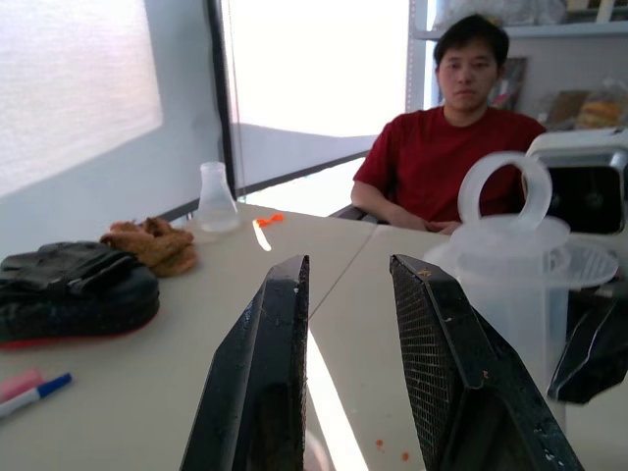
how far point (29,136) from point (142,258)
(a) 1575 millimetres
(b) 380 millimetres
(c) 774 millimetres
b
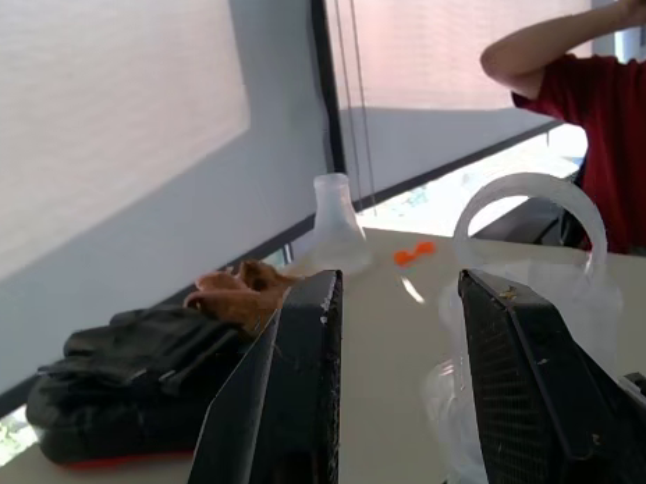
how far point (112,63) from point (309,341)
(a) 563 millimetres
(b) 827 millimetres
b
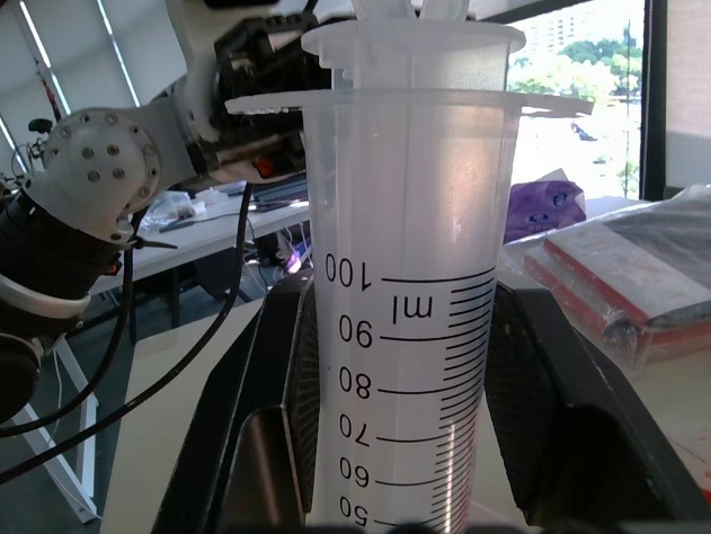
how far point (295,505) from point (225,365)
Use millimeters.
23 millimetres
